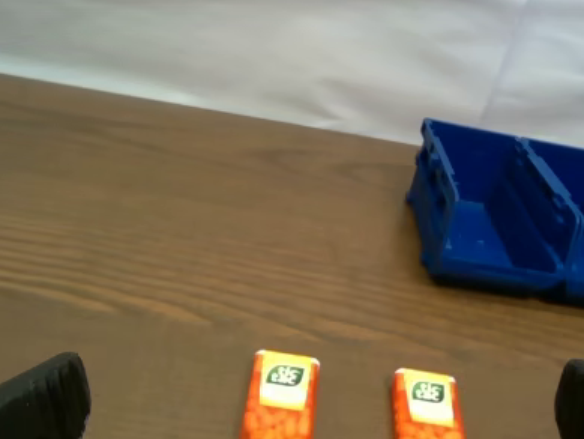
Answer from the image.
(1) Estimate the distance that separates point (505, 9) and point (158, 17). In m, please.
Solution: 0.387
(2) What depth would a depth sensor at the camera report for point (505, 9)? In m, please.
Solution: 0.514
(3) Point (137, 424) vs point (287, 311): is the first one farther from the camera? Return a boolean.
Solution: false
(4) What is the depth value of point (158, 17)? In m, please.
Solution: 0.554
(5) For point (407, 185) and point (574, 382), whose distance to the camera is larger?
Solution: point (407, 185)
